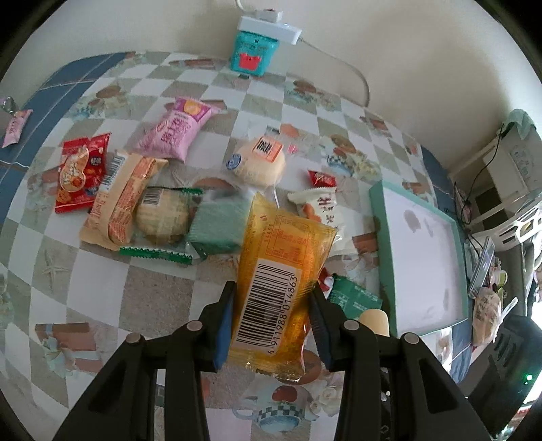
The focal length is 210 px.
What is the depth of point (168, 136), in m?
0.19
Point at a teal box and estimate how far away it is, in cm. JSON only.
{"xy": [254, 56], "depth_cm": 28.4}
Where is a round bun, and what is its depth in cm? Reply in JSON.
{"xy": [257, 163], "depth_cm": 19.8}
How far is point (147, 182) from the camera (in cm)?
16.9
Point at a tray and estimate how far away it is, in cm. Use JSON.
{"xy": [423, 258], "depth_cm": 29.5}
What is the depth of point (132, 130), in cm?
20.7
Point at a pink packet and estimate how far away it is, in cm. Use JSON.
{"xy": [176, 131], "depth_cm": 19.0}
